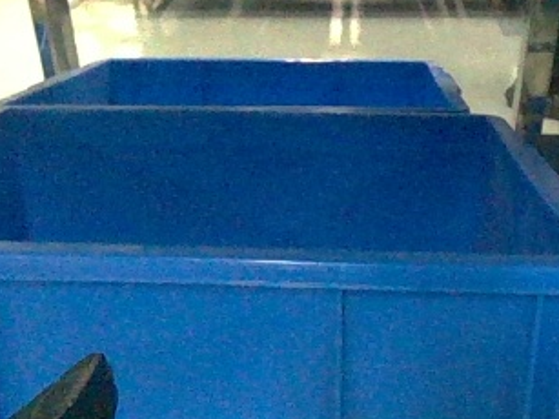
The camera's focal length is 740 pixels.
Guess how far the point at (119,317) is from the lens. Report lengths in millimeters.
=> 385
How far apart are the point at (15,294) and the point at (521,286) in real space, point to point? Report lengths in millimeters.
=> 251
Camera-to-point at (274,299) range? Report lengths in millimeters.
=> 369
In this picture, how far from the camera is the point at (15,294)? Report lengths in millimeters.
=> 387
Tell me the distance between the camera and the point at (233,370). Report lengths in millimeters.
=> 390
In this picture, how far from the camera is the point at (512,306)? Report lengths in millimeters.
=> 355
